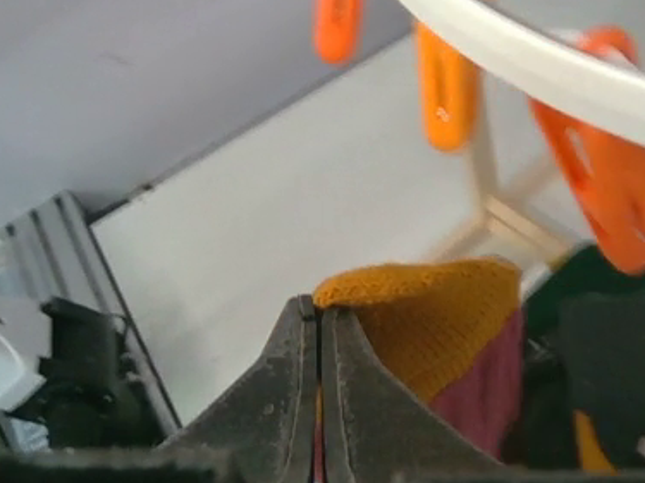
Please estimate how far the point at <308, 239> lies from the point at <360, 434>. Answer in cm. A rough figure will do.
62
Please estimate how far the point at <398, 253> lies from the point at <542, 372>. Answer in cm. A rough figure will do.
29
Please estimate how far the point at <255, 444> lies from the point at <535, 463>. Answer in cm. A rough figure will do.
32
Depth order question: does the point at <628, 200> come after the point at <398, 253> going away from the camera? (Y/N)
N
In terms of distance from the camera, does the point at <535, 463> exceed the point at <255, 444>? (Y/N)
Y
